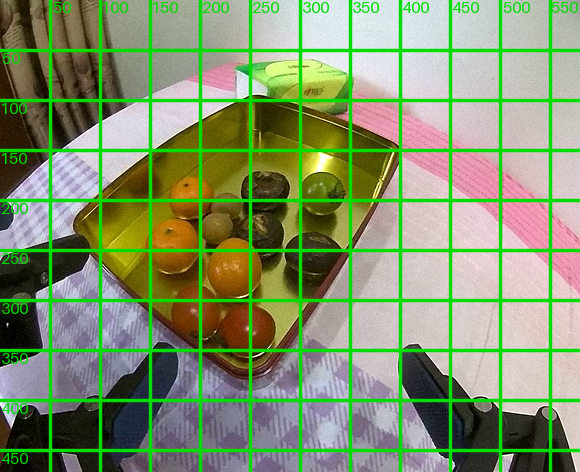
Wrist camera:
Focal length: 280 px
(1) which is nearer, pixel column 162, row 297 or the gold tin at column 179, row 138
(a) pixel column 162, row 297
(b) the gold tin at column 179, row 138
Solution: a
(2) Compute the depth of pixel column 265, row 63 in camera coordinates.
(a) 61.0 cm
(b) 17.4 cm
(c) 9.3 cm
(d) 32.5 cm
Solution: d
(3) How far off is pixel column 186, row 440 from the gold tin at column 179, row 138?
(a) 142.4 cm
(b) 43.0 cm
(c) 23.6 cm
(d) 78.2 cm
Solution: c
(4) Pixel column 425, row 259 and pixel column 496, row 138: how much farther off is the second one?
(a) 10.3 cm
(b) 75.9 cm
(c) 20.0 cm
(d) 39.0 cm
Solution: a
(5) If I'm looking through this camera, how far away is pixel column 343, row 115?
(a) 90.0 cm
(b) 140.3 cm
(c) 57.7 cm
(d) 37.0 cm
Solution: d
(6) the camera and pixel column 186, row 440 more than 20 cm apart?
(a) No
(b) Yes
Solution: a
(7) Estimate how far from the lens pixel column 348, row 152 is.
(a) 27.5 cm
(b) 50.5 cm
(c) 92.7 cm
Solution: a
